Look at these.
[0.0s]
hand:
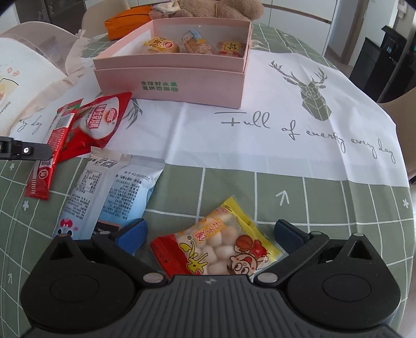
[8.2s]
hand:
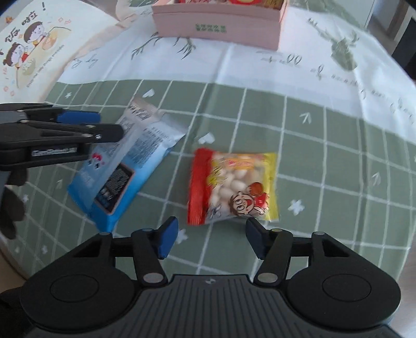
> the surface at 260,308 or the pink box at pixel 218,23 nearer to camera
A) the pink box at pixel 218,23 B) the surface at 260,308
B
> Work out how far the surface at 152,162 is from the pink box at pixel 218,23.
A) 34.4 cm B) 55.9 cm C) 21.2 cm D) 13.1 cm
C
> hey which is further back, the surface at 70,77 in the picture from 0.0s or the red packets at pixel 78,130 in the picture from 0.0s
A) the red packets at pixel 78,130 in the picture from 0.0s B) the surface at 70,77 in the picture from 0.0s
B
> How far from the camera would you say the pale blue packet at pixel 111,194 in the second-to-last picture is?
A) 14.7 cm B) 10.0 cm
A
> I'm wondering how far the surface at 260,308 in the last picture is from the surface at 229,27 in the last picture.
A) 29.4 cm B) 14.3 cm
A
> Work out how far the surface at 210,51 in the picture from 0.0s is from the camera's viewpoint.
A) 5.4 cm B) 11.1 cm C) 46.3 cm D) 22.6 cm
D
